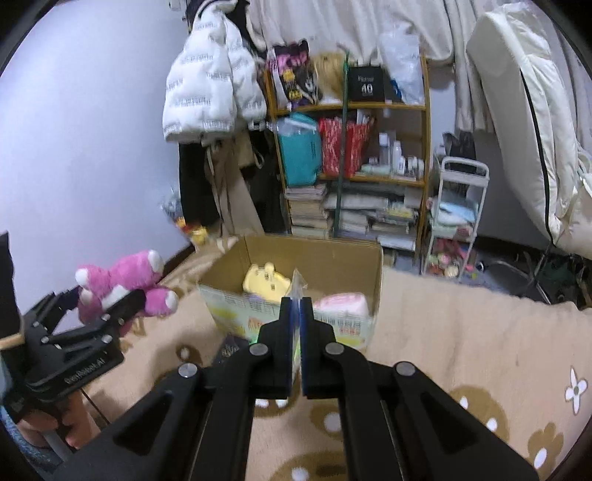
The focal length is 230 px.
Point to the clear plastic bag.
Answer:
[296,285]

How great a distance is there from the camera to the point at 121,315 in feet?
0.422

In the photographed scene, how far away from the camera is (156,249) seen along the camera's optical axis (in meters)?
1.157

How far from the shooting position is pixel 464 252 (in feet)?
3.251

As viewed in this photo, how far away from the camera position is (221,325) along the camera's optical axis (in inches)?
13.34

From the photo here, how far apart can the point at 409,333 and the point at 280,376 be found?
1.064ft

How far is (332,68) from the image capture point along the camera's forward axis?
2.415ft

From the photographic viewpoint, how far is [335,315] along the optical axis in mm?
233

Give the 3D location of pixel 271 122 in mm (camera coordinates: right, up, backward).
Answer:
(-107, 560, -928)

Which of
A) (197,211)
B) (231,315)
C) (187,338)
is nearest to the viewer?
(231,315)

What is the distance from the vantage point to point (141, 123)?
2.912 ft

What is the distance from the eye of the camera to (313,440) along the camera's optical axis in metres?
0.202

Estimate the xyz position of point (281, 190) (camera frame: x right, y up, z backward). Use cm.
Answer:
(-7.6, 28.9, -118.4)

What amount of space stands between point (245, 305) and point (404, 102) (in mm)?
911

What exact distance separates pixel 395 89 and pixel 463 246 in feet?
2.886

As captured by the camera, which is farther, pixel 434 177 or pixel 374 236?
pixel 374 236

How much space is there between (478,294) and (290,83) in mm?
999

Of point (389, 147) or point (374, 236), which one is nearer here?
point (389, 147)
